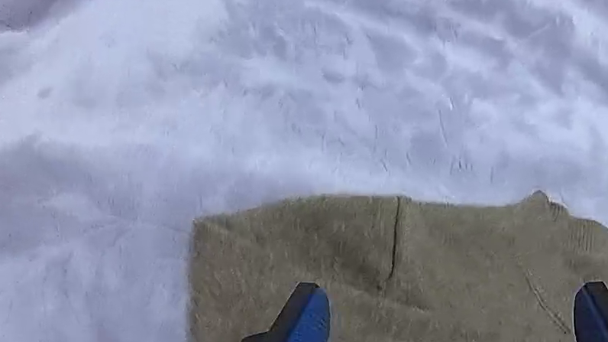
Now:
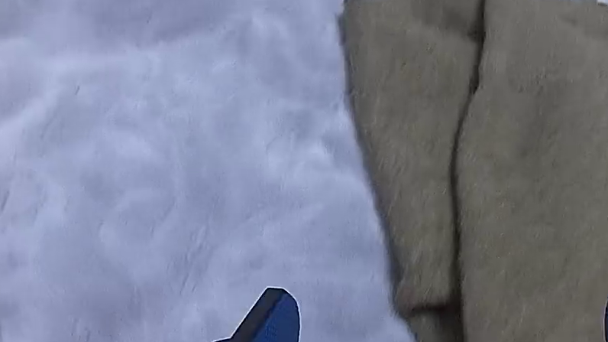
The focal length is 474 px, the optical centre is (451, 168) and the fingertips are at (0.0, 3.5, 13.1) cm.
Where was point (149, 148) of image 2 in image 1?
out of view
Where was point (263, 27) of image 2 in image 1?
[86, 266]
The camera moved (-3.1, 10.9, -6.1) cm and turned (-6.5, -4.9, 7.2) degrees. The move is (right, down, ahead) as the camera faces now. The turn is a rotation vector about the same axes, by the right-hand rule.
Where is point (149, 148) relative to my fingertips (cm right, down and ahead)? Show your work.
Same point in image 1: out of view, so can't triangulate
Estimated depth ≈ 17.1 cm
Right of the camera ≈ -12.8 cm
Down from the camera ≈ -0.9 cm
Offset = (right, down, depth) - fingertips = (-12.8, -0.9, 17.1) - (0.0, 3.5, 13.1) = (-12.8, -4.4, 4.0) cm
Between the fingers? no
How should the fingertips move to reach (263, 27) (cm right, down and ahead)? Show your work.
Same point in image 1: (86, 266)
Lens distortion: too large to triangulate
Estimated depth ≈ 21.8 cm
Right of the camera ≈ -9.5 cm
Down from the camera ≈ -7.1 cm
Offset = (right, down, depth) - fingertips = (-9.5, -7.1, 21.8) - (0.0, 3.5, 13.1) = (-9.5, -10.6, 8.7) cm
Between the fingers? no
